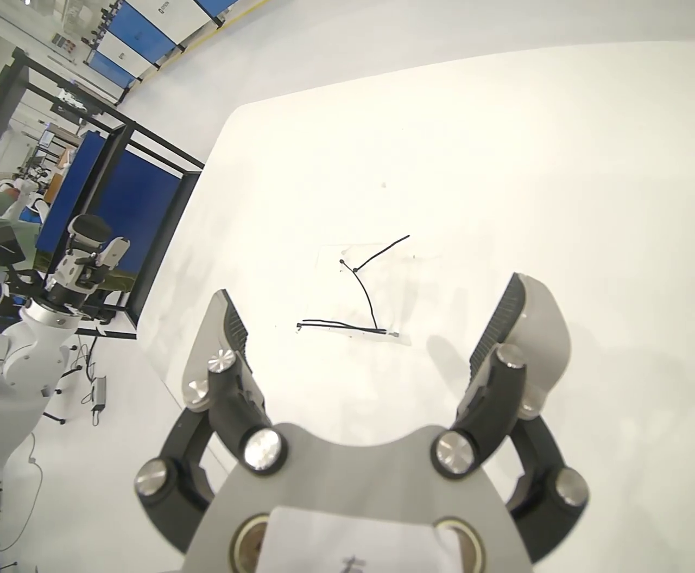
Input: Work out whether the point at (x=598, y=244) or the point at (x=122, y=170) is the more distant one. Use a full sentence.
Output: Of the two, the point at (x=598, y=244) and the point at (x=122, y=170), the farther is the point at (x=122, y=170).
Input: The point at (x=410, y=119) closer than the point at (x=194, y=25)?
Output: Yes
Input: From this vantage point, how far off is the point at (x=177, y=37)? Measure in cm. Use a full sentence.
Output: From the lens, the point at (x=177, y=37) is about 354.3 centimeters away.
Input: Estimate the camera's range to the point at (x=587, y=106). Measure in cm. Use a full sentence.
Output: In camera coordinates, the point at (x=587, y=106) has a depth of 21.7 centimeters.
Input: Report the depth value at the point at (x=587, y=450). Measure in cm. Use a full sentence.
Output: From the viewpoint of this photo, the point at (x=587, y=450) is 16.2 centimeters away.
